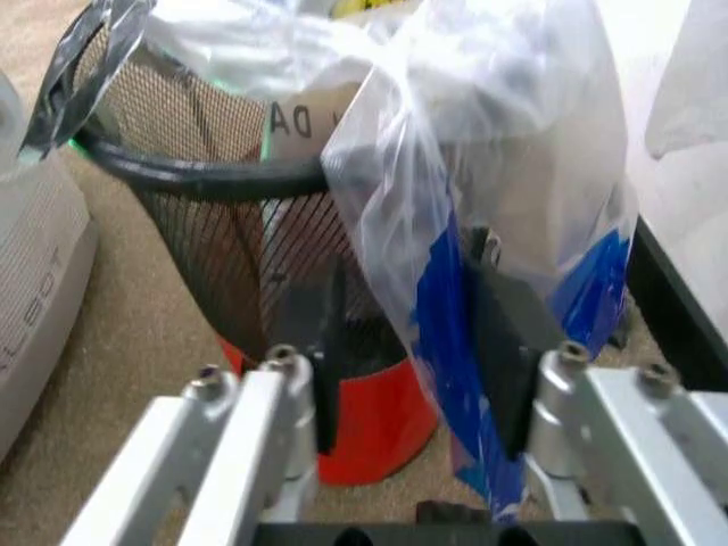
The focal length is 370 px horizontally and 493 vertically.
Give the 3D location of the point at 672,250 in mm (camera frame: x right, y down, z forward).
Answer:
(285, -16, 334)

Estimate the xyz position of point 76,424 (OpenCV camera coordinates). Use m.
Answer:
(-0.271, 0.108, 0.349)

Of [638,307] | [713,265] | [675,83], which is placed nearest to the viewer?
[675,83]

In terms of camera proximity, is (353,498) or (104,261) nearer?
(353,498)

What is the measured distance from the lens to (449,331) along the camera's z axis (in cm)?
12.9

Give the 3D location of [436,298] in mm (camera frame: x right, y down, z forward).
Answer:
(26, 6, 128)

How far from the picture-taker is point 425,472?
1.040ft

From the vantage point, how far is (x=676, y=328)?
1.074 feet

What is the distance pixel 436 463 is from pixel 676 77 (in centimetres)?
26.1

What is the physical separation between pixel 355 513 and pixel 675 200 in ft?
1.146

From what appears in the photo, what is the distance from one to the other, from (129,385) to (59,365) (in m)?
0.081

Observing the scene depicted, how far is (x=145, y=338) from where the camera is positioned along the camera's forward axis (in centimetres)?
39.3

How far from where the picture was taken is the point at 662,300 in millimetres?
342

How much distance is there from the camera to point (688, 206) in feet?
1.034

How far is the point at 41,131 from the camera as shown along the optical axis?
13.7 centimetres

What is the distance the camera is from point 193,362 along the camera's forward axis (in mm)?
378

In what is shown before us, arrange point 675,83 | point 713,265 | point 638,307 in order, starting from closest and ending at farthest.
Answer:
point 675,83, point 713,265, point 638,307

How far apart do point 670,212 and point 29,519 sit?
0.601 m

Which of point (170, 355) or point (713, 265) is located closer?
point (713, 265)

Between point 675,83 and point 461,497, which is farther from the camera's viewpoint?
point 461,497

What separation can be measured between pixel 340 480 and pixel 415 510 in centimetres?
6.5

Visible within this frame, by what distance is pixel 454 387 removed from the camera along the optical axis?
13.4 centimetres

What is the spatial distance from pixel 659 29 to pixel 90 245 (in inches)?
24.30
